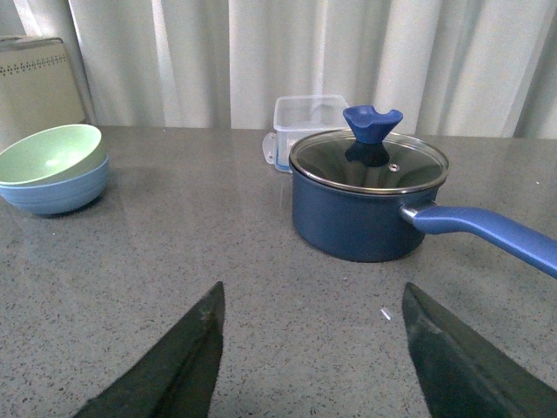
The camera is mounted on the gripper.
farther item, the spot at x=26, y=333 vs the spot at x=482, y=77 - the spot at x=482, y=77
the spot at x=171, y=277 distance from viewpoint - 14 inches
further back: the spot at x=248, y=49 or the spot at x=243, y=394 - the spot at x=248, y=49
camera distance the spot at x=473, y=185 minus the spot at x=135, y=219 - 4 inches
distance from the spot at x=171, y=277 to the spot at x=482, y=77 - 27 inches
